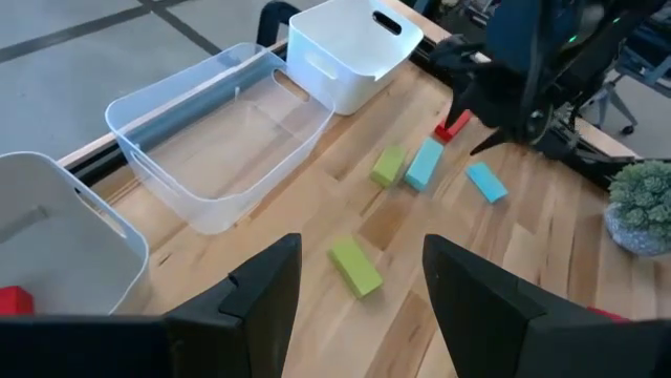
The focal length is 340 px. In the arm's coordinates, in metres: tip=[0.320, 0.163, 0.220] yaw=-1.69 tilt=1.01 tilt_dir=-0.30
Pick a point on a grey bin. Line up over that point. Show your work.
Grey bin: pixel (52, 225)
Going straight down, the gripper lands at: (277, 369)
Gap right in the image ≈ -0.207 m
Gap up in the image ≈ 0.101 m
Image right, in the arm's axes = (cos(yaw), sin(yaw)) = (cos(-1.69), sin(-1.69)) = (-0.119, -0.993)
Image up, in the arm's axes = (-sin(yaw), cos(yaw)) = (0.993, -0.119)
Move = gap right × image right + gap up × image up = -0.207 × (-0.119, -0.993) + 0.101 × (0.993, -0.119) = (0.125, 0.194) m
Target = tip + move = (0.320, 0.163) + (0.125, 0.194) = (0.445, 0.357) m
Length of the move = √(0.125² + 0.194²) = 0.231 m
Lined up to begin with (within 0.02 m)? 0.231 ≥ 0.02, so no
